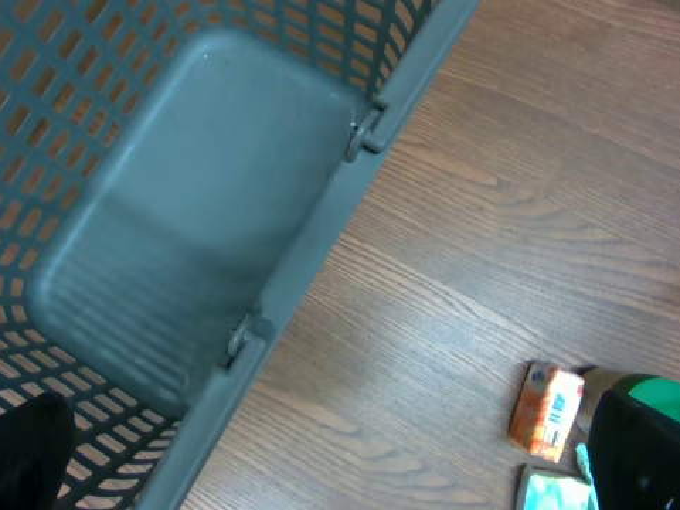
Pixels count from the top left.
- What distance separates the surface at (607, 458) from the surface at (522, 132)?
- ~46.4 cm.
- What distance separates the surface at (401, 68) from the surface at (656, 316)?
- ~39.9 cm.
- What distance separates the surface at (335, 240) from the surface at (211, 410)?
- ~8.3 cm.
- Would the surface at (607, 458) be more than 3 cm from the camera in this shot? Return a boolean.
- True
- I want to know how far the surface at (656, 316) is from the camera.
- ~45.0 cm.
